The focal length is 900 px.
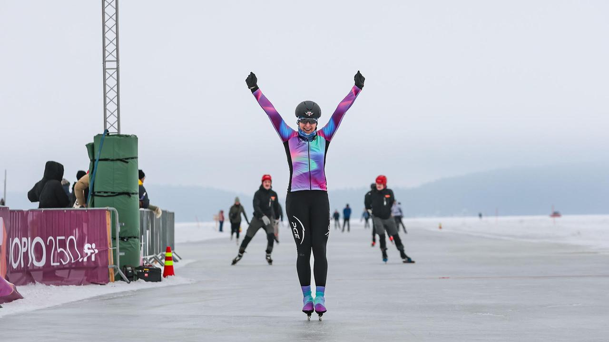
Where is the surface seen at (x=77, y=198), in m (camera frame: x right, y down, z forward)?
(-3.72, 0.45, 14.68)

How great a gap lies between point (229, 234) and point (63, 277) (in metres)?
40.2

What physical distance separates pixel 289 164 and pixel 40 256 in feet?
16.8

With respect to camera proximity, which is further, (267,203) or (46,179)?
(267,203)

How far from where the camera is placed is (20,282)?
1193cm

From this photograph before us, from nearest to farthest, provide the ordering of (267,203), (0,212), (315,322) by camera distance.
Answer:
(315,322) → (0,212) → (267,203)

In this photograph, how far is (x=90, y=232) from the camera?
43.0 feet

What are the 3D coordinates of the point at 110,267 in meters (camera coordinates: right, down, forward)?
(-2.88, 1.43, 13.28)

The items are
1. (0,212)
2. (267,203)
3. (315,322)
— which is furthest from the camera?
(267,203)

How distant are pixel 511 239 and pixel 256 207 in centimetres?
1803

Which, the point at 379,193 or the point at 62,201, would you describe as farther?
the point at 379,193

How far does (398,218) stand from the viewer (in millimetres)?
42344

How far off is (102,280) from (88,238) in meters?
0.66

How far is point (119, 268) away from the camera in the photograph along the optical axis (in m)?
13.7

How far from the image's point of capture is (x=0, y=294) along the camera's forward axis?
33.0ft

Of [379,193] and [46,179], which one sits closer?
[46,179]

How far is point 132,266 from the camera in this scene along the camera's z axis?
13.8 m

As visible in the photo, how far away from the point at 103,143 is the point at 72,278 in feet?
7.32

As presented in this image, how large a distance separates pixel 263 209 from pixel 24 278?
7.90m

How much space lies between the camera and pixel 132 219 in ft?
46.0

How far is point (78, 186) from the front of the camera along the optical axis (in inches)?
573

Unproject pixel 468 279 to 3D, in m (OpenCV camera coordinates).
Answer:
(2.61, 1.72, 14.20)

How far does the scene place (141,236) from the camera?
1664cm
